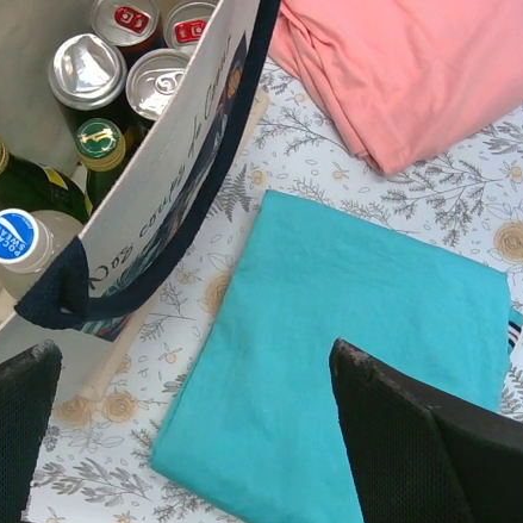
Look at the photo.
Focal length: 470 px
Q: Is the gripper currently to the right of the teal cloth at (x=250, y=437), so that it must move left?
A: No
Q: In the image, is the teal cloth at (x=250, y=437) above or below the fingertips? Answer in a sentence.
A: The teal cloth at (x=250, y=437) appears below the fingertips in the image.
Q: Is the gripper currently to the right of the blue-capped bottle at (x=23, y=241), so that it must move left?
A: Yes
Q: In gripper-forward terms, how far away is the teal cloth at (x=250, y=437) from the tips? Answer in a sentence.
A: Only counting the approach direction, the teal cloth at (x=250, y=437) is forward of the fingertip plane by 8 cm.
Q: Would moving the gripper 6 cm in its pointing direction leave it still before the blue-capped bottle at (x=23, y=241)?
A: Yes
